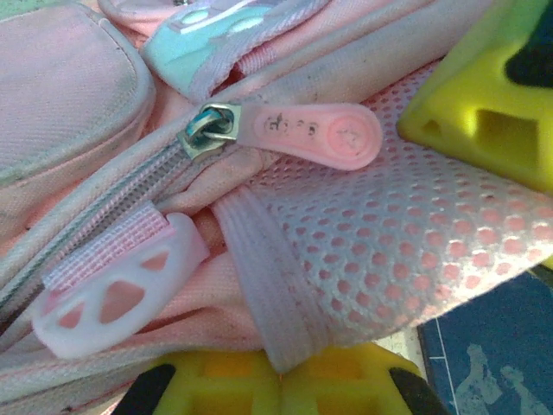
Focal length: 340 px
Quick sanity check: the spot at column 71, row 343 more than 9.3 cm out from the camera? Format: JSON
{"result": false}

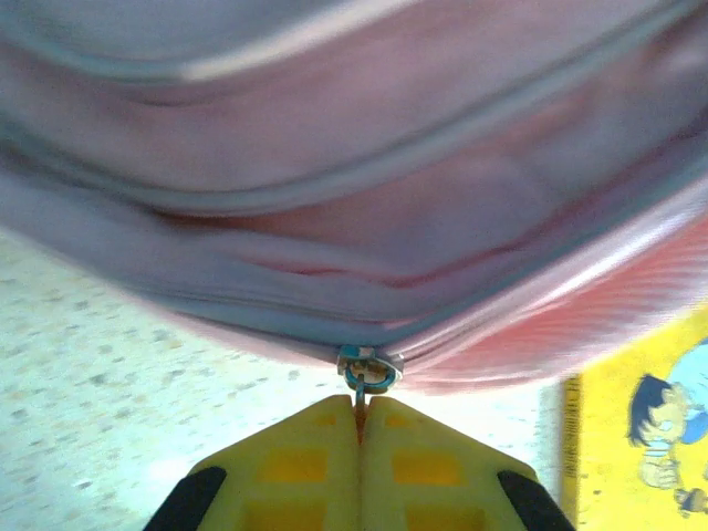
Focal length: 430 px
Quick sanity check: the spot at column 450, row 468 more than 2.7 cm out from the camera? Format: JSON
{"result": true}

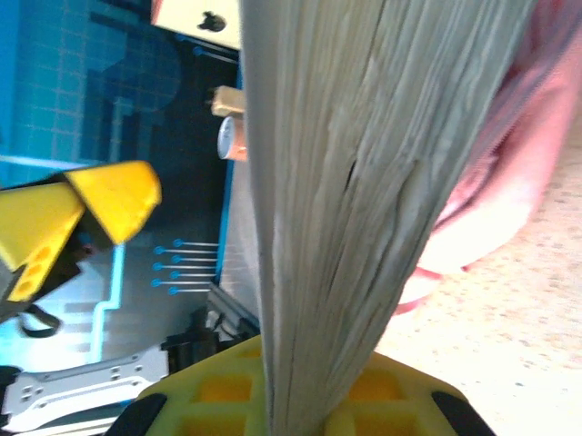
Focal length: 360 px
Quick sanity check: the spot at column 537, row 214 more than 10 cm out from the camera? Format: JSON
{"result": true}

